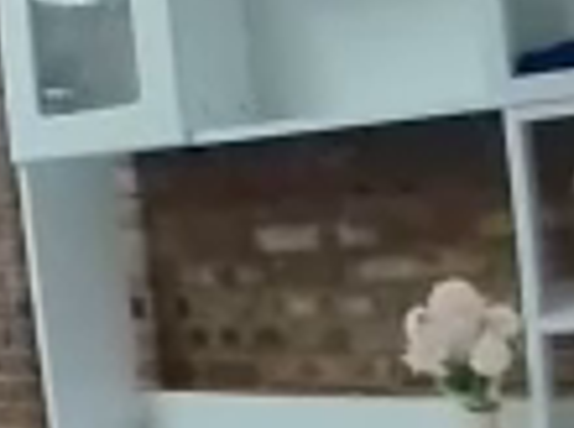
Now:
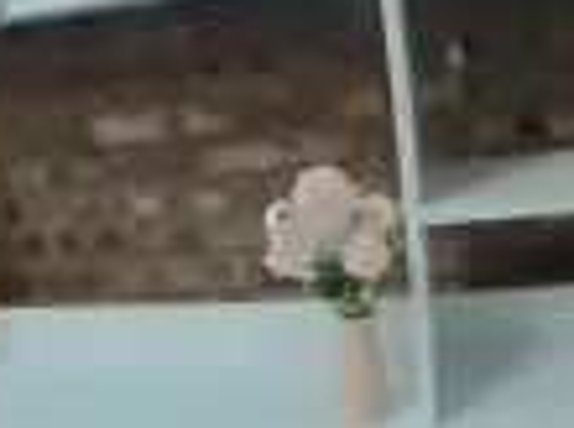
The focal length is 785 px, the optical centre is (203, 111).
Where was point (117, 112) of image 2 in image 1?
[279, 224]
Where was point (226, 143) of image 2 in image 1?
[374, 255]
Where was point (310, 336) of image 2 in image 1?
out of view
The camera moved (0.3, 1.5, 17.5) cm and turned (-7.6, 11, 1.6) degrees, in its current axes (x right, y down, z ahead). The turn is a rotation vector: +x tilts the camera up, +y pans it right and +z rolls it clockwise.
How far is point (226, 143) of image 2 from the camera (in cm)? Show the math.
Same point in image 1: (374, 255)
Lens distortion: small
Corrected for the turn = (374, 255) rotated by (7.6, -11, -1.6) degrees = (221, 144)
Disparity in x = 221 - 226 = -5 px, too small to triangulate
Depth ~ 112.4 cm
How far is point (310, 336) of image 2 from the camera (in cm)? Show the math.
Same point in image 1: out of view, so can't triangulate
Depth ~ 104.3 cm
